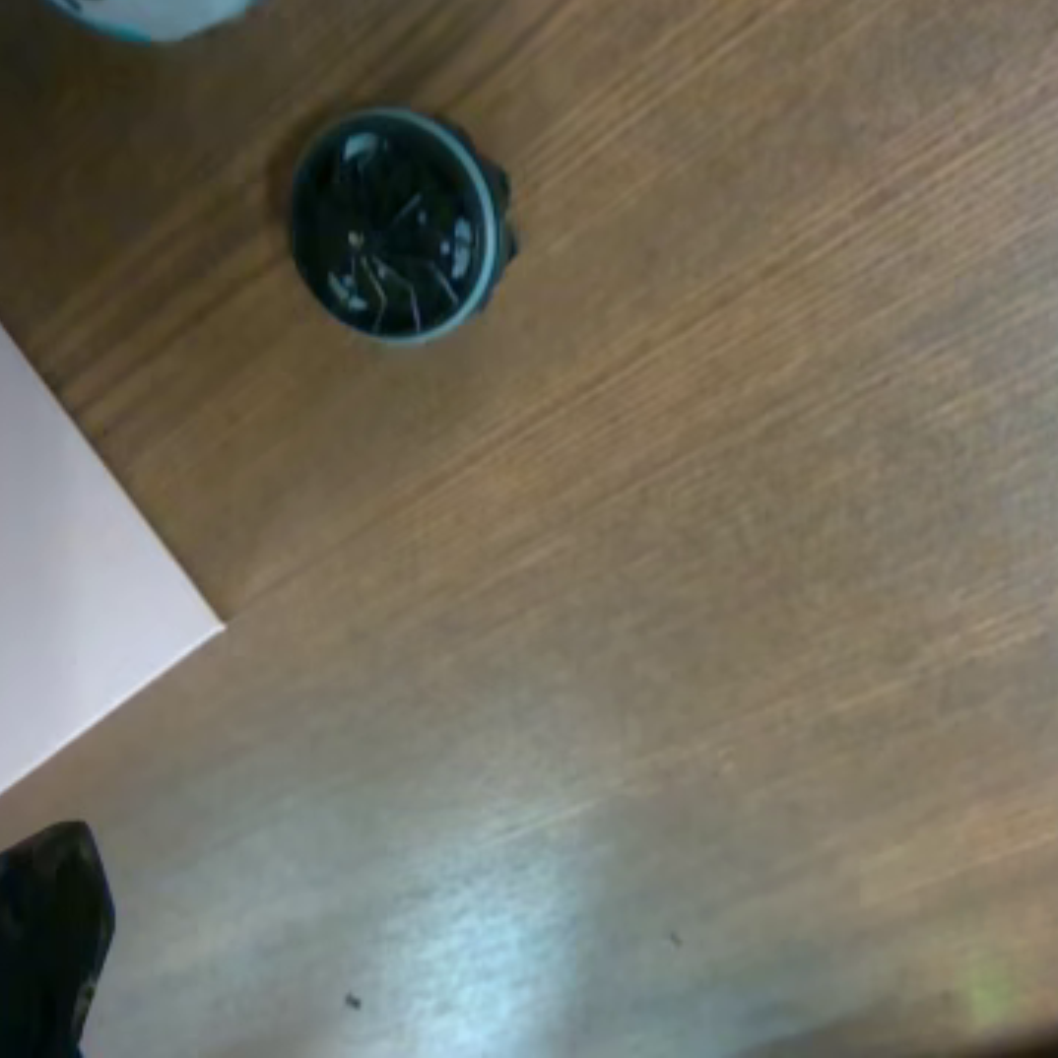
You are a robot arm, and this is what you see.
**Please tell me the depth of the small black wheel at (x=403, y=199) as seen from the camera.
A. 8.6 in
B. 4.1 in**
A.

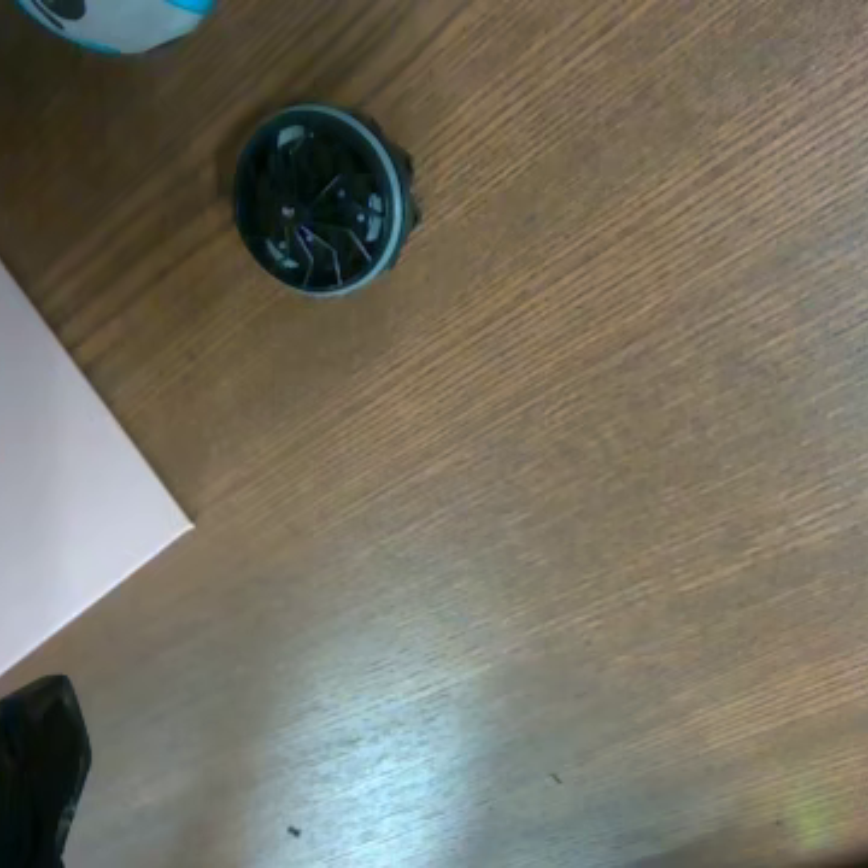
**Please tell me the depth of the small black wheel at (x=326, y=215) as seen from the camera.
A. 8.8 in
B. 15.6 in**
A.

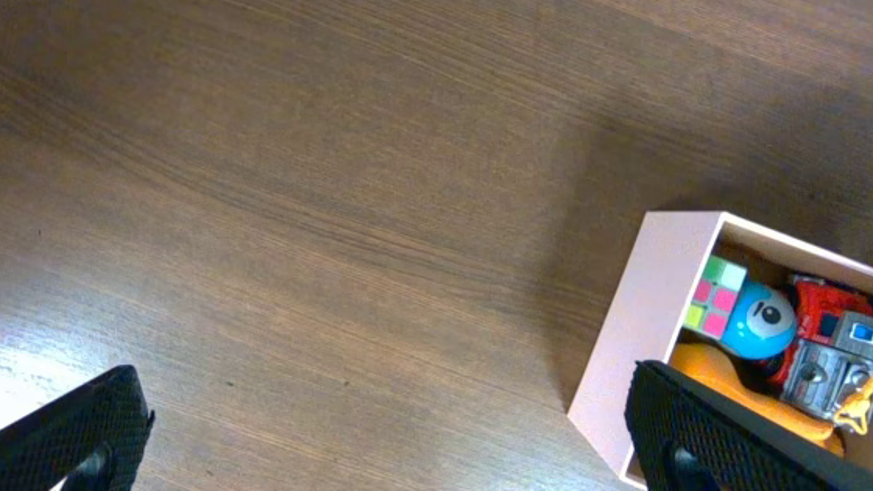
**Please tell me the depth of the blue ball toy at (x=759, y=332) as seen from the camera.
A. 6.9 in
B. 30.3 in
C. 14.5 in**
C.

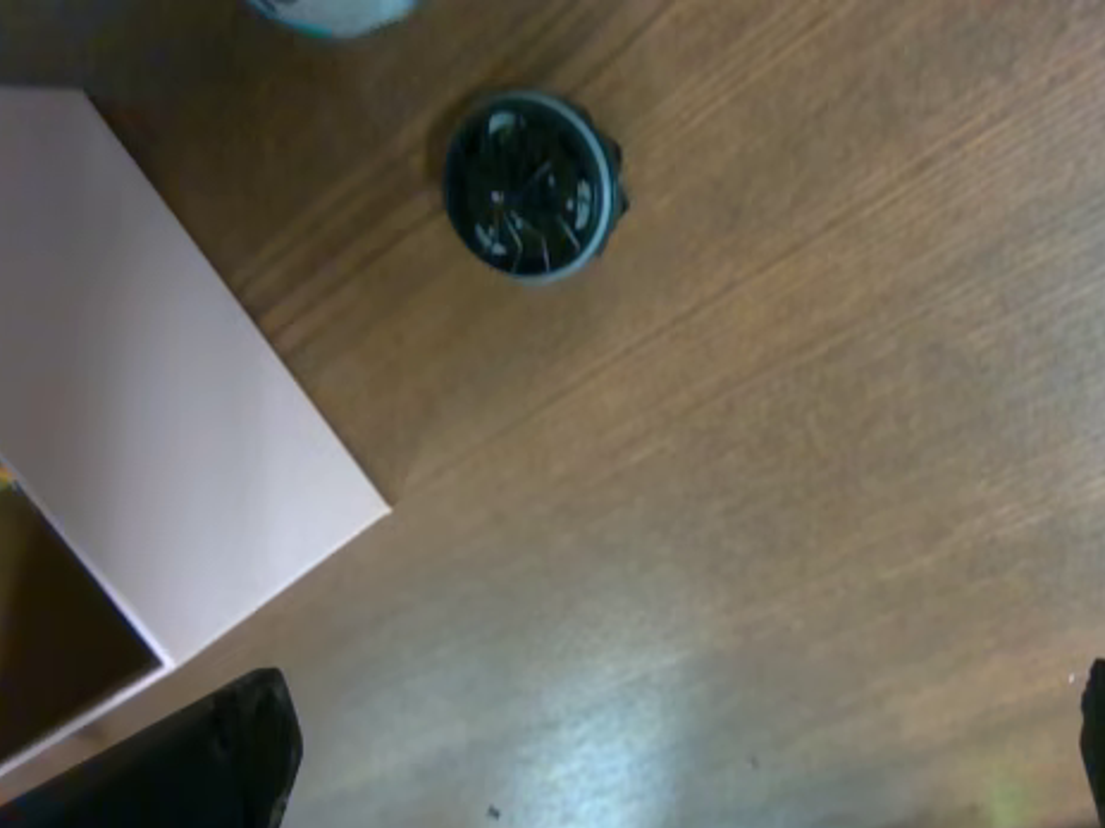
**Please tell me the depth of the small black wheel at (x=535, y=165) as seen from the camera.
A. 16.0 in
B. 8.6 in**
B.

